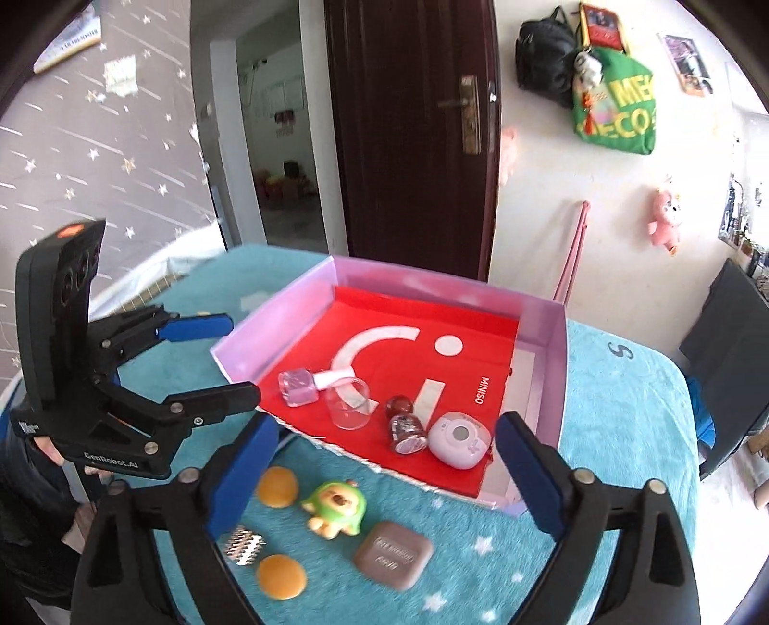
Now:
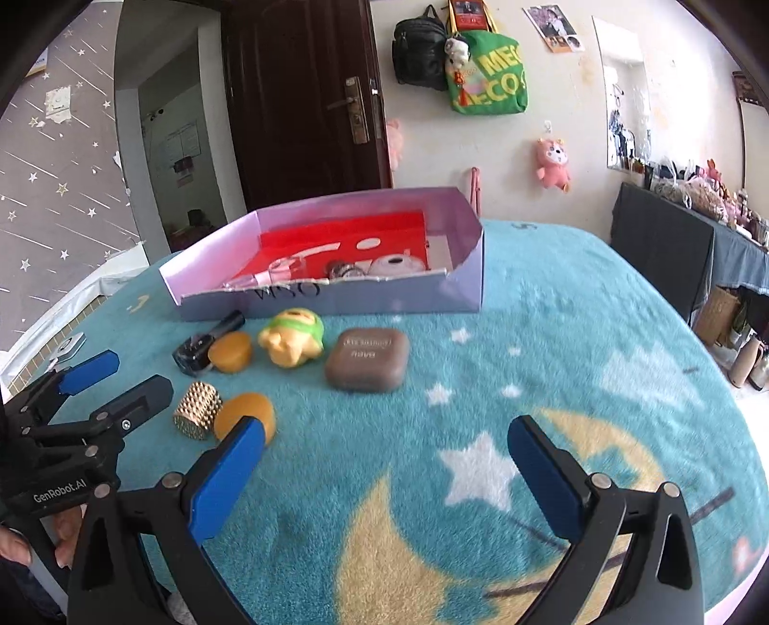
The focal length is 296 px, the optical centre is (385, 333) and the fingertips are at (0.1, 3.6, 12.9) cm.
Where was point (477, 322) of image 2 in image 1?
[507, 531]
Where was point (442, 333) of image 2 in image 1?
[469, 538]
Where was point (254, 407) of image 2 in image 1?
[287, 571]
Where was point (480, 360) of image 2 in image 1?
[485, 579]
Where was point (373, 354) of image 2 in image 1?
[395, 565]
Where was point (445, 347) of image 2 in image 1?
[464, 555]
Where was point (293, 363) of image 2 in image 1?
[329, 538]
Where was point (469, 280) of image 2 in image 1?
[514, 510]
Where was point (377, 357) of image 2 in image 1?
[397, 570]
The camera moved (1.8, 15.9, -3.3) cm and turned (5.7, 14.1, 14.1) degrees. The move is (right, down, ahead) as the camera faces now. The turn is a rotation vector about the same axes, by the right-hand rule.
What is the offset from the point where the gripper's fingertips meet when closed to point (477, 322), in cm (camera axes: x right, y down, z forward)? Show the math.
In image 1: (507, 531)
Lens distortion: too large to triangulate
Depth by eye ≈ 21.9 cm
Right of the camera ≈ 7.1 cm
Down from the camera ≈ -0.9 cm
Offset = (right, down, depth) - fingertips = (7.1, -0.9, 21.9) - (0.1, 3.6, 12.9) = (7.0, -4.5, 9.0) cm
If I closed now, would that point be between the fingertips? no
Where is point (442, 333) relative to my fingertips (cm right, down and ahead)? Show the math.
In image 1: (469, 538)
Lens distortion: too large to triangulate
Depth by eye ≈ 21.2 cm
Right of the camera = (x - centre x) · depth / focal length = (442 - 385) · 21.2 / 296 = 4.1 cm
Down from the camera = (y - centre y) · depth / focal length = (333 - 333) · 21.2 / 296 = 0.0 cm
Offset = (right, down, depth) - fingertips = (4.1, 0.0, 21.2) - (0.1, 3.6, 12.9) = (4.0, -3.6, 8.3) cm
If I closed now, would that point be between the fingertips? no
